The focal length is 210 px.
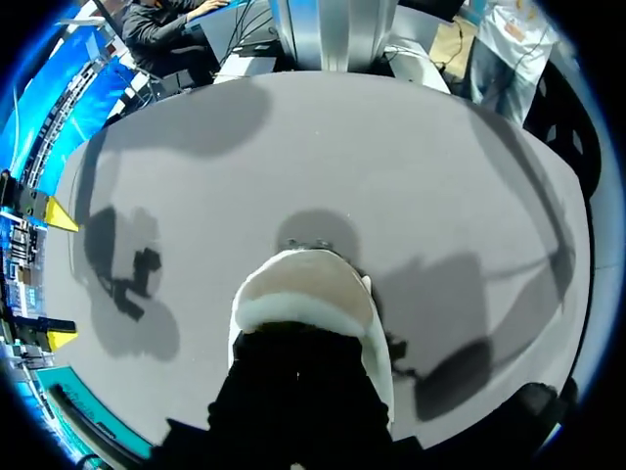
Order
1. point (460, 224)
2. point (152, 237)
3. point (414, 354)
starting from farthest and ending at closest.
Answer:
point (152, 237) > point (460, 224) > point (414, 354)

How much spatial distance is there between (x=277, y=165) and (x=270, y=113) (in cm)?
7.7

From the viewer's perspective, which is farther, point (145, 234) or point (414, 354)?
point (145, 234)

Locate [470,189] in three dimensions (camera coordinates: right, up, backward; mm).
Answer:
(185, 50, -174)

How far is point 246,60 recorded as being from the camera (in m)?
0.539

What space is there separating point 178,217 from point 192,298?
86 mm

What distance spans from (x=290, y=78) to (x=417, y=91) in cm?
17.5

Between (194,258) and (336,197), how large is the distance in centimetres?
14.9

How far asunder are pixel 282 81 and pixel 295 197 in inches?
6.88

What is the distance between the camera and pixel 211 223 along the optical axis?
0.187 metres

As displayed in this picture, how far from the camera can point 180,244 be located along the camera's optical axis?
0.186 meters

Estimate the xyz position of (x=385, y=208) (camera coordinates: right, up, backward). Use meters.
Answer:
(0.073, 0.024, -0.178)

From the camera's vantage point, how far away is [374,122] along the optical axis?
0.646 feet

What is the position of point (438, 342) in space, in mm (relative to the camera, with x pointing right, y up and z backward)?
(127, -103, -148)

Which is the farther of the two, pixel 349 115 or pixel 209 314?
pixel 349 115

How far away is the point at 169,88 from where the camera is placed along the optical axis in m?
1.097

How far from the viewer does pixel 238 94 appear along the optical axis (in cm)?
22.3

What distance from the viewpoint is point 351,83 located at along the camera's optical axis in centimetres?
21.2

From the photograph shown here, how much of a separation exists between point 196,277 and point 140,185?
6.38 inches

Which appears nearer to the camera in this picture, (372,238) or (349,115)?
(372,238)

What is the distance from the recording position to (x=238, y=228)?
184mm

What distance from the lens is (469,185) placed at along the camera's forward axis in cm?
17.5

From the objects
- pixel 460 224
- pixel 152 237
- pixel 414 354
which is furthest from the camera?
pixel 152 237
